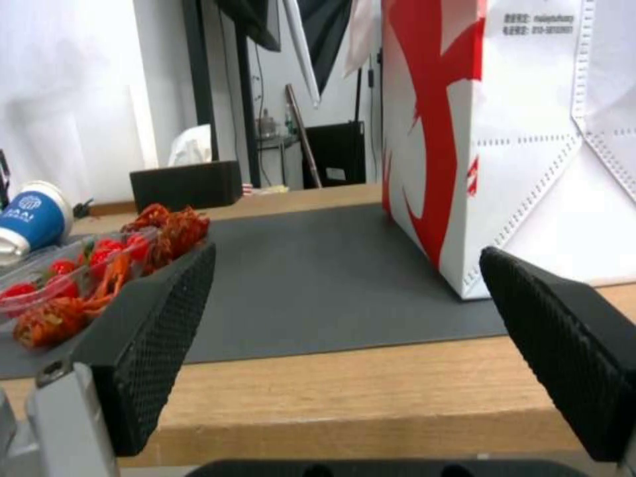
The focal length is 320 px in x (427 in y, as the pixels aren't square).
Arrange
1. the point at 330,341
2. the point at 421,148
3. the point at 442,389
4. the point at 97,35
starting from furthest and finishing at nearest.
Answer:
the point at 97,35
the point at 421,148
the point at 330,341
the point at 442,389

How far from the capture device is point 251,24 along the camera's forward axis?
3.875 ft

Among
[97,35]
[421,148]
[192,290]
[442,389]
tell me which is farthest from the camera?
[97,35]

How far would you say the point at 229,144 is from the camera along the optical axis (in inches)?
48.21

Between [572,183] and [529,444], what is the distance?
167 mm

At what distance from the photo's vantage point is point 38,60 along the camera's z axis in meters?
0.807

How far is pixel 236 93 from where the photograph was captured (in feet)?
4.355

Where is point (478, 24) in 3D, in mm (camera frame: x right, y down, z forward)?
(115, -115, 228)

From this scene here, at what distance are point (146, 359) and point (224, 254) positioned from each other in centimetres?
37.8

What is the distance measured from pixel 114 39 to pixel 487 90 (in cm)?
87.8

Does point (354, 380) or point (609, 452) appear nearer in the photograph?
point (609, 452)

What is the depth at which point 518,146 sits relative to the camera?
24.7 cm

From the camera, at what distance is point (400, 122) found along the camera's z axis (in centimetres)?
37.4

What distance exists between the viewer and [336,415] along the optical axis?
0.187 metres

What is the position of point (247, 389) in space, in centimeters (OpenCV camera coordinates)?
(-4.7, 7.7, 21.5)

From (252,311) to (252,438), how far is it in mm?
121

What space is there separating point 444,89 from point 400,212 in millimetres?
166

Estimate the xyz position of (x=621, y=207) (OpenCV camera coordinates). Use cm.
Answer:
(24.5, -1.8, 25.6)

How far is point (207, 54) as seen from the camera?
37.39 inches

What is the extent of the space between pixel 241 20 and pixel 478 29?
3.552ft

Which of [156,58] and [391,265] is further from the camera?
[156,58]

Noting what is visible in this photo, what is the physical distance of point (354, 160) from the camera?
2694 mm
